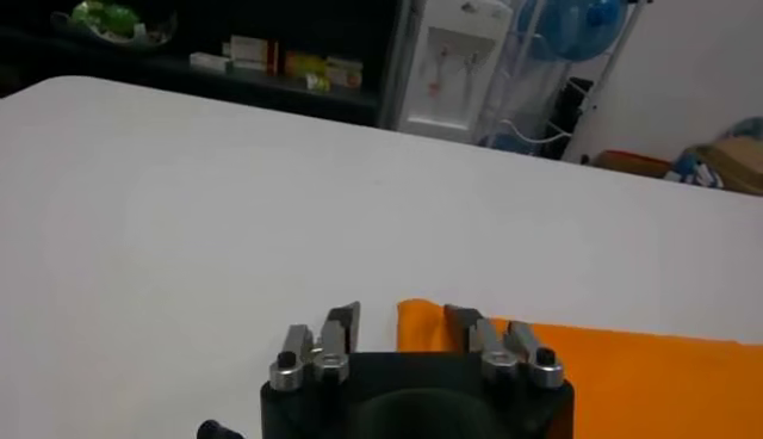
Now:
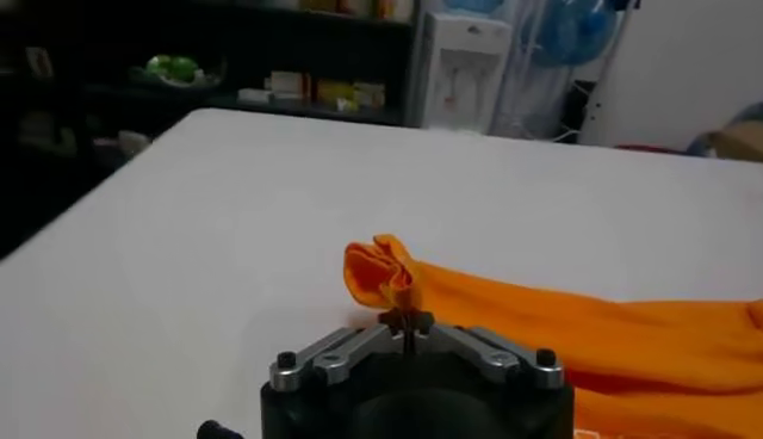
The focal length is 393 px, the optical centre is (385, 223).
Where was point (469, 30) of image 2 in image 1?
[462, 7]
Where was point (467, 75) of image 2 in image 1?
[457, 60]
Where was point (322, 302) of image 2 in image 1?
out of view
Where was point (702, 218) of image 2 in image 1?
out of view
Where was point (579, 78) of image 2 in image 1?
[576, 75]
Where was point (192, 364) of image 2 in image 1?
out of view
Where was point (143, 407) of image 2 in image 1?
out of view
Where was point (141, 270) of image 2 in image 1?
out of view
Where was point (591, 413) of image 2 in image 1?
out of view
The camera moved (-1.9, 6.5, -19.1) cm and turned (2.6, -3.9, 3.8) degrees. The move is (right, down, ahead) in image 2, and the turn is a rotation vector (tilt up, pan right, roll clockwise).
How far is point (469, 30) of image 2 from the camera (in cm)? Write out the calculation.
In image 1: (462, 7)
Lens distortion: small
Without the rotation = (462, 7) rotated by (-2.6, 3.9, -3.8) degrees = (474, 21)
Parallax in y = 21 - 30 = -9 px, too small to triangulate
Estimated depth ~ 144.5 cm
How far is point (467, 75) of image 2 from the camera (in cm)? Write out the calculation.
In image 1: (457, 60)
Lens distortion: small
Without the rotation = (457, 60) rotated by (-2.6, 3.9, -3.8) degrees = (473, 73)
Parallax in x = 473 - 467 = 6 px, too small to triangulate
Estimated depth ~ 155.3 cm
